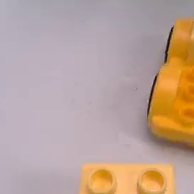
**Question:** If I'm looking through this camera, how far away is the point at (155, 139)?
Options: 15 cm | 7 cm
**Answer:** 15 cm

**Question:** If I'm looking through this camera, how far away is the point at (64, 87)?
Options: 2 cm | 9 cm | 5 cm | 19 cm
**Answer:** 19 cm

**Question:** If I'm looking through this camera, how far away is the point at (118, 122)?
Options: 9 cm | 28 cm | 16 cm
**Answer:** 16 cm

